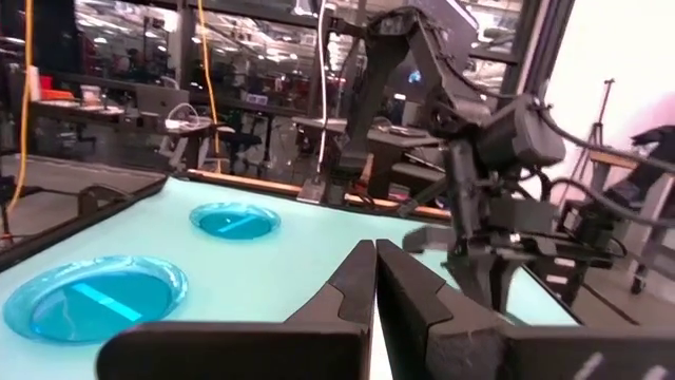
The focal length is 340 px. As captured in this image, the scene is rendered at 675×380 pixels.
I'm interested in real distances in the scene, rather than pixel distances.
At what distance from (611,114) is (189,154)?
3933 millimetres

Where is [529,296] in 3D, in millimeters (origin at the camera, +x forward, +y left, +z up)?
(540, -302, -163)

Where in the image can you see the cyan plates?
(95, 296)

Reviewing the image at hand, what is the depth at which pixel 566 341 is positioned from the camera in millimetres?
35

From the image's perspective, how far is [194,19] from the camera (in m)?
3.281

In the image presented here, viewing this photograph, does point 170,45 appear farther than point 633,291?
Yes

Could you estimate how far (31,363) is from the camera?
283mm

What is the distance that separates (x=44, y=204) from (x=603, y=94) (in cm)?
497.3

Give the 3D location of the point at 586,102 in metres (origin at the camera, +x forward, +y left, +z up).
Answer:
(3.424, -2.495, 0.921)

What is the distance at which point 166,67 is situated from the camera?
11.071 ft

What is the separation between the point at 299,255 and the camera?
537 millimetres

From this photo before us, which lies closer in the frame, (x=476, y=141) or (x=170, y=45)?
(x=476, y=141)

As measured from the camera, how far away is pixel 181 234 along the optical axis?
0.540 meters

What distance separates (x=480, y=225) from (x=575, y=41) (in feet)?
13.168

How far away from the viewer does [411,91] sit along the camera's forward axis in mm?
1208

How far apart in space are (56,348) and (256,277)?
8.46 inches

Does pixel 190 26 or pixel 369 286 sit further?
pixel 190 26

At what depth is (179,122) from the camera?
2155 mm
